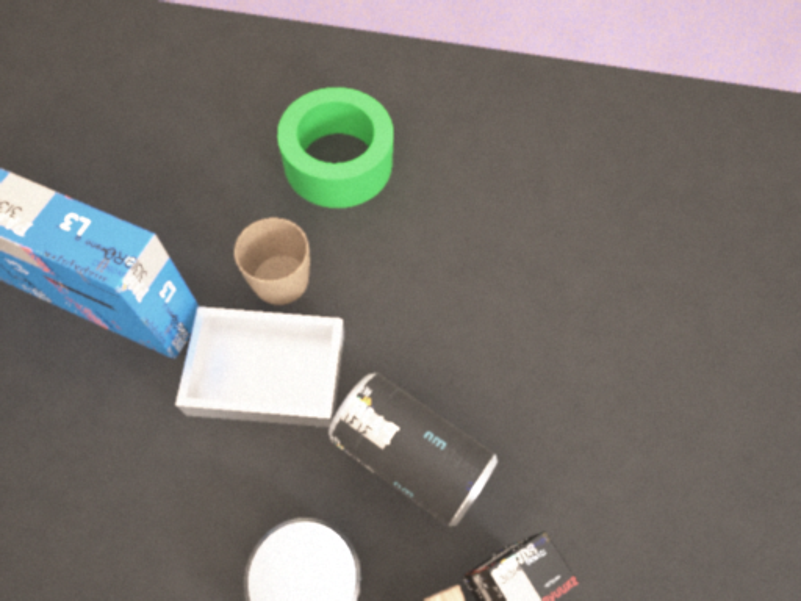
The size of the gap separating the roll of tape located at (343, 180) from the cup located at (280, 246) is 59 millimeters.
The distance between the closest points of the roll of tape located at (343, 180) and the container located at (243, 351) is 134 millimeters.
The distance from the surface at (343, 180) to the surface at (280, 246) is 85 millimeters.
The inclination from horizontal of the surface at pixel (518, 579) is 0 deg.
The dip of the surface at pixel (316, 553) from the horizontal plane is 0 deg.
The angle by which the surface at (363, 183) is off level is 90 deg.
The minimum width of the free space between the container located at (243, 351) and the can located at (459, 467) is 7 millimeters.
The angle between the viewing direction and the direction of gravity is 25 deg.
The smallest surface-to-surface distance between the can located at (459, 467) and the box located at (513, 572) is 33 millimeters.
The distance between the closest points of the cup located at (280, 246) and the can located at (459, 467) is 107 millimeters.
